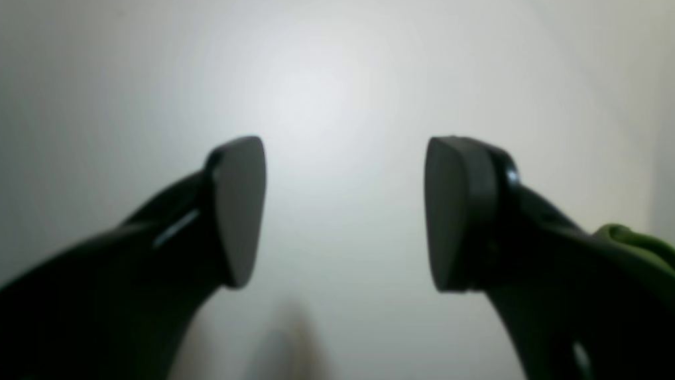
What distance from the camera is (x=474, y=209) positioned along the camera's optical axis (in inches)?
2.99

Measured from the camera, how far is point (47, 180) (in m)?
0.212

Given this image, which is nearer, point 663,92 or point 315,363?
point 315,363

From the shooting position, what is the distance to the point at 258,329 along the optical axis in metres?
0.214

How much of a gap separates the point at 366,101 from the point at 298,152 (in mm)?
65

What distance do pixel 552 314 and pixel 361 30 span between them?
25.8cm

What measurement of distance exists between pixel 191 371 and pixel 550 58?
35.9 centimetres

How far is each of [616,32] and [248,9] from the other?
34.0 cm

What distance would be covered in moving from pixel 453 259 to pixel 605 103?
0.318 metres

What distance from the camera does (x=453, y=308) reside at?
0.236 m

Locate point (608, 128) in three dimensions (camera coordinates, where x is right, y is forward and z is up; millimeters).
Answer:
(234, 300, 53)

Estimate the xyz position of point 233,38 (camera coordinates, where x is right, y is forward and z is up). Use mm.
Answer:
(-73, 255, 108)

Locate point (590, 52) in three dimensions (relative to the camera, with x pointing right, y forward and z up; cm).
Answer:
(23.3, 31.8, 12.7)

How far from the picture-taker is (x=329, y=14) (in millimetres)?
276

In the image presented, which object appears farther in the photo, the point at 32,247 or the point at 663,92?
the point at 663,92

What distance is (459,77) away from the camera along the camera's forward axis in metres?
0.284

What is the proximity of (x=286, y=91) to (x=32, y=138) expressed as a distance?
6.04 inches

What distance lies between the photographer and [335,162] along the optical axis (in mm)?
247

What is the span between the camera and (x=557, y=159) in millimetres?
282

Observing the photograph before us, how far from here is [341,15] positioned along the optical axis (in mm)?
278
